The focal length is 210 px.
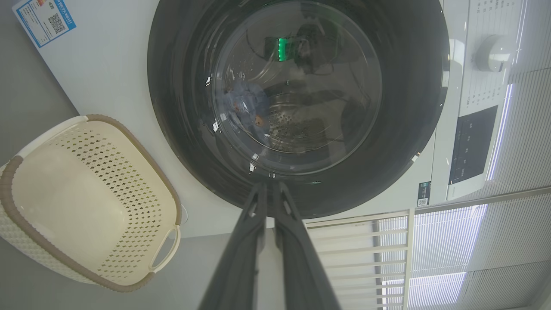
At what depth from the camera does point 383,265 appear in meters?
1.70

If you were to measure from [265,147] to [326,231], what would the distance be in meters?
1.42

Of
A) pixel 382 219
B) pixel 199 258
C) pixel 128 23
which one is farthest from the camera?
pixel 382 219

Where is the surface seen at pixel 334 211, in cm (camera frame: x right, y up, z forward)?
(12.0, -9.3, 42.6)

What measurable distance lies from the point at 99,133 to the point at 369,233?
1.71 meters

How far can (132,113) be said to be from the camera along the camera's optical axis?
1.333ft

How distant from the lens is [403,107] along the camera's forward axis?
0.34 meters

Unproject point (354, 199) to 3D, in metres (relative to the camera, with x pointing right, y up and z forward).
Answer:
(0.157, -0.067, 0.414)

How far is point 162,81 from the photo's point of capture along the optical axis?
34.3 cm

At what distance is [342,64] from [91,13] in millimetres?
422

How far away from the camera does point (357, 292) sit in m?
1.89

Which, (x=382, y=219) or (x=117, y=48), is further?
(x=382, y=219)

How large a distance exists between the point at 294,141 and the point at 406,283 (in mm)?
1926

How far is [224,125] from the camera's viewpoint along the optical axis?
16.48 inches

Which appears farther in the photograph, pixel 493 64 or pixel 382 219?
pixel 382 219

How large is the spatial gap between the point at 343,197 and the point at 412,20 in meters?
0.30

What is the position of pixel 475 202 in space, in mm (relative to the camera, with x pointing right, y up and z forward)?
(1363, -250, 1380)

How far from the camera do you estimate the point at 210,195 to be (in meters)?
0.50

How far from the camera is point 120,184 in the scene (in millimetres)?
471

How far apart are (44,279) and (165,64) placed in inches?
16.36

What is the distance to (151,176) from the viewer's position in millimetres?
466

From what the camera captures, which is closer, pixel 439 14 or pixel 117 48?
pixel 439 14

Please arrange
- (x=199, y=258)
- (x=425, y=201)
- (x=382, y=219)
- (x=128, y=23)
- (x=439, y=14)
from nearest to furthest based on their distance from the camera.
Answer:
(x=439, y=14) → (x=128, y=23) → (x=425, y=201) → (x=199, y=258) → (x=382, y=219)
